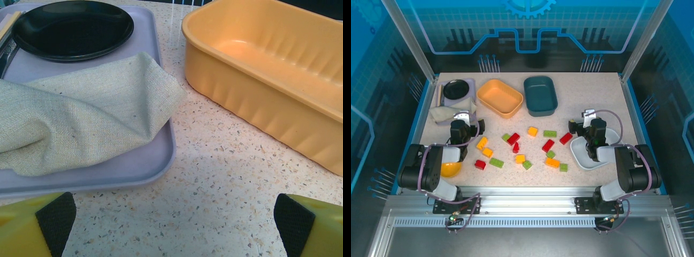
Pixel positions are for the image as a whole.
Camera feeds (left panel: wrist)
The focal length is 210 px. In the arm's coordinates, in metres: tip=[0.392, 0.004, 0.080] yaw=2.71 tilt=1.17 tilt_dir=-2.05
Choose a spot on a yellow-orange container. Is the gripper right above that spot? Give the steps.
Yellow-orange container: pixel (268, 69)
Going straight down, the gripper lands at: (164, 239)
Offset right in the image ≈ 0.126 m
Offset up in the image ≈ 0.196 m
Image right, in the arm's axes = (cos(yaw), sin(yaw)) = (cos(2.71), sin(2.71)) = (-0.908, 0.418)
Image up, in the arm's axes = (-sin(yaw), cos(yaw)) = (-0.418, -0.908)
Move = offset right × image right + offset up × image up = 0.126 × (-0.908, 0.418) + 0.196 × (-0.418, -0.908) = (-0.196, -0.125) m
New position = tip + move = (0.392, 0.004) + (-0.196, -0.125) = (0.196, -0.121) m
Length of the move = √((-0.196)² + (-0.125)²) = 0.232 m
Lined up (within 0.02 m)? 0.232 ≥ 0.02, so no
